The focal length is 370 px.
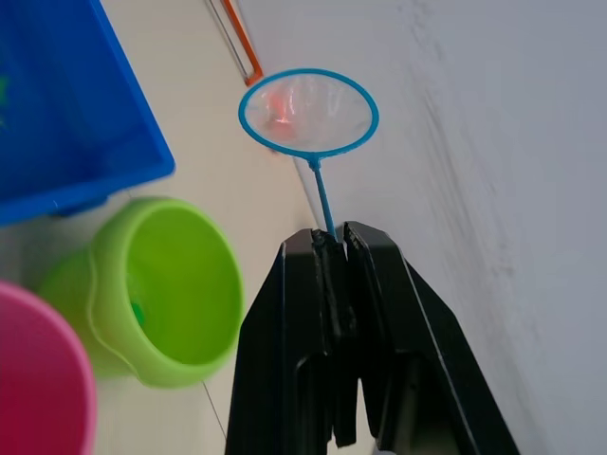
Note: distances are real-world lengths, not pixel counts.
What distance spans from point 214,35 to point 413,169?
1.309 feet

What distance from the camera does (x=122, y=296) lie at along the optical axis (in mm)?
196

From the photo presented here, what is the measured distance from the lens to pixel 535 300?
0.67m

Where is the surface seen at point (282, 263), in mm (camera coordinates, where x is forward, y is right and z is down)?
(72, -4, 8)

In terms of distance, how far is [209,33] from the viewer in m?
0.56

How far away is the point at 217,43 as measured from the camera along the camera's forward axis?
57.8 centimetres

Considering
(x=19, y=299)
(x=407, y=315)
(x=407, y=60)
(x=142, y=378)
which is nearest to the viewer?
(x=407, y=315)

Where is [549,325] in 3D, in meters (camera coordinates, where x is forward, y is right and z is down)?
(0.670, 0.448, 0.184)

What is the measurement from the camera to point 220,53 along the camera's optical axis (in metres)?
0.58

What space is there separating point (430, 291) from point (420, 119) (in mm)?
635

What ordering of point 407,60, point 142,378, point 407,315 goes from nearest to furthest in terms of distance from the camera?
1. point 407,315
2. point 142,378
3. point 407,60

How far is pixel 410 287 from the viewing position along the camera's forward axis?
0.07 metres

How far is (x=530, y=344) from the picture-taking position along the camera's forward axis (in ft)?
2.25

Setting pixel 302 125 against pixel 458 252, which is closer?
pixel 302 125

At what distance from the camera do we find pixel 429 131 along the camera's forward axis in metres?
0.64

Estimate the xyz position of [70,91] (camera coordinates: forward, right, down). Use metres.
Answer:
(0.291, -0.183, -0.105)

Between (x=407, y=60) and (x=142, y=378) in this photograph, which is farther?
(x=407, y=60)

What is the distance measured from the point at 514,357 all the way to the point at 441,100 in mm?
499

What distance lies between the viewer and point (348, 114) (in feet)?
0.60

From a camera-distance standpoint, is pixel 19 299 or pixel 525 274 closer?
pixel 19 299

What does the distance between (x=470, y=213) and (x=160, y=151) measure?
0.56 m

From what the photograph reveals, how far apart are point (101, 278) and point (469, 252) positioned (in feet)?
2.06

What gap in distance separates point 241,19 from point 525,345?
81.1 centimetres
